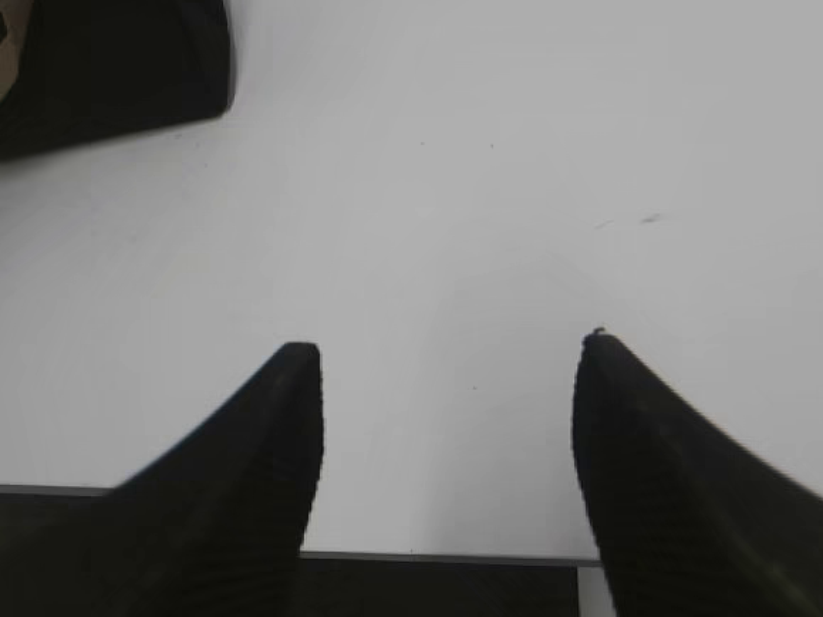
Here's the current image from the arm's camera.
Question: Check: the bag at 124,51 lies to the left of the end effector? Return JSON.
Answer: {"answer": true}

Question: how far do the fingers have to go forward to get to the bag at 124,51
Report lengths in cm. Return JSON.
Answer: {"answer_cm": 30.9}

